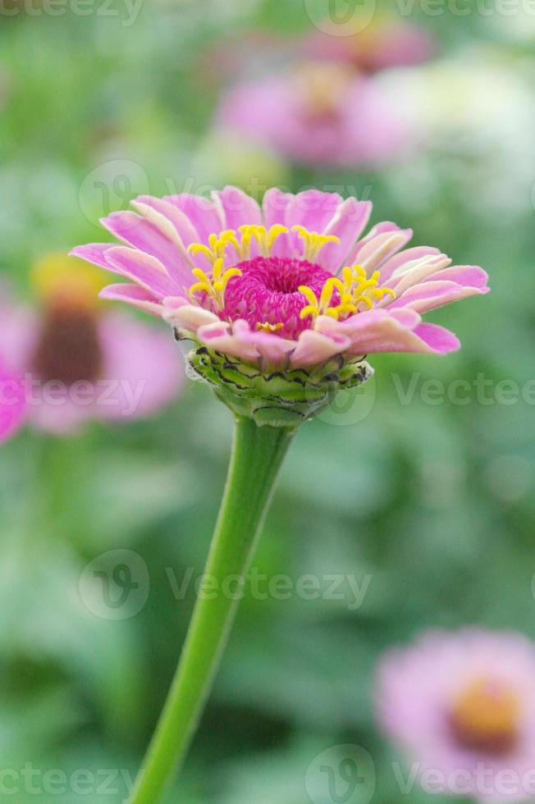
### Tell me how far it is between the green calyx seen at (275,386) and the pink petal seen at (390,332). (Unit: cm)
1.9cm

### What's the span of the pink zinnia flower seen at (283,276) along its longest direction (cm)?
6.1cm

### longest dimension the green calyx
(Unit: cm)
2.5cm

